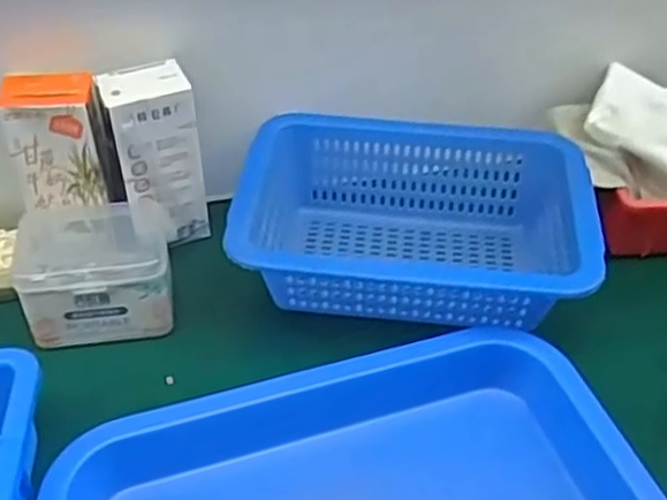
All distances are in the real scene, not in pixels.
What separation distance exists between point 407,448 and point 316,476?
5.8 cm

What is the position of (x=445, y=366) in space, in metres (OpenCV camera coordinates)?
(0.068, 0.071, 0.489)

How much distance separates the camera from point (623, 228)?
1.842 feet

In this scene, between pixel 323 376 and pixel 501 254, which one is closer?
pixel 323 376

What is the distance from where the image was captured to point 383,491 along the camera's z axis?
48.3cm

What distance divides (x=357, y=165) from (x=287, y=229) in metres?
0.07

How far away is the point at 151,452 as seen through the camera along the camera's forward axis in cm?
48.2

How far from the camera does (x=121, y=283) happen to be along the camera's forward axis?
0.49 metres

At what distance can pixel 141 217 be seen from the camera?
0.56 m

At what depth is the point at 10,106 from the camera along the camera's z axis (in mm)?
491

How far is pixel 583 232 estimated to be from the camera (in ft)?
1.65

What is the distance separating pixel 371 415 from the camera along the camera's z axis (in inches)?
19.61

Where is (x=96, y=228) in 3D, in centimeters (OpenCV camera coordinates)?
(-16.5, -1.5, 55.8)

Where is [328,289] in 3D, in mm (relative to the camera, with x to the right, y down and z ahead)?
(-3, 25, 512)

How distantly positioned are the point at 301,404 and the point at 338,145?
7.68 inches

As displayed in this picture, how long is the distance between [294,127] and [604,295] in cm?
28.3

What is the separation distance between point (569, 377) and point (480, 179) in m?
0.18

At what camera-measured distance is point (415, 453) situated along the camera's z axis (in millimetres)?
484

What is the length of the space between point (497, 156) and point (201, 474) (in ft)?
0.98

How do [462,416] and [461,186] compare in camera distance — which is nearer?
[462,416]

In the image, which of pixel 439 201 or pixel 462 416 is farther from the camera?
pixel 439 201
